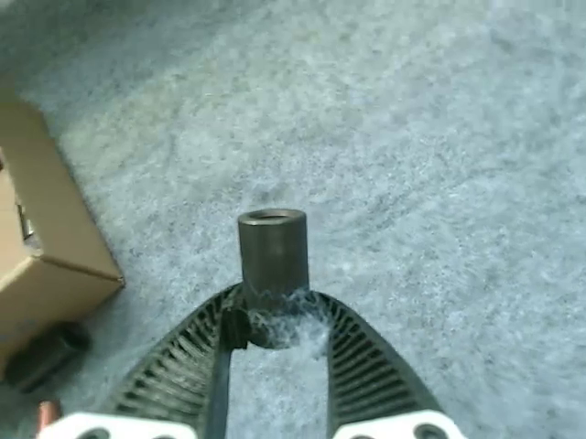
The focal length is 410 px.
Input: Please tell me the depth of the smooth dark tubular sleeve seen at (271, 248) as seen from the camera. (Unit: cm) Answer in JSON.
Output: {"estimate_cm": 10.1}
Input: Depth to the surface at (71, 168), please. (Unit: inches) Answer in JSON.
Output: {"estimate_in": 9.6}
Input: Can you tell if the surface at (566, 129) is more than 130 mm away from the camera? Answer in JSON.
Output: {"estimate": true}
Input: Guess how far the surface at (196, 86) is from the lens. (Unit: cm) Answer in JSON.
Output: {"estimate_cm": 23.4}
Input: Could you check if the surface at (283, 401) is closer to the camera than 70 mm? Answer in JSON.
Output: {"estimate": false}
